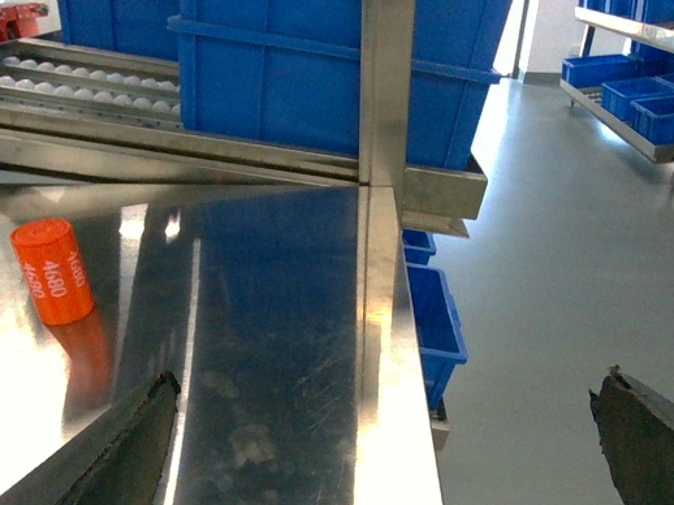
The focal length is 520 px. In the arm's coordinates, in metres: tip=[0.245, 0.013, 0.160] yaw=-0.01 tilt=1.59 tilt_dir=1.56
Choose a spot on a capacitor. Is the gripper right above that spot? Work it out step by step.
Capacitor: pixel (51, 271)
Where the gripper would land: below the picture
Error right in the picture ≈ -0.249 m
Error up in the picture ≈ 0.295 m
Picture right, in the arm's axes = (cos(yaw), sin(yaw)) = (cos(-0.01), sin(-0.01)) = (1.000, -0.010)
Picture up, in the arm's axes = (-sin(yaw), cos(yaw)) = (0.010, 1.000)
Move = error right × picture right + error up × picture up = -0.249 × (1.000, -0.010) + 0.295 × (0.010, 1.000) = (-0.246, 0.297) m
Target = tip + move = (0.245, 0.013) + (-0.246, 0.297) = (-0.001, 0.310) m
Distance to move = √((-0.246)² + 0.297²) = 0.386 m
Lined up (within 0.02 m)? 0.386 ≥ 0.02, so no
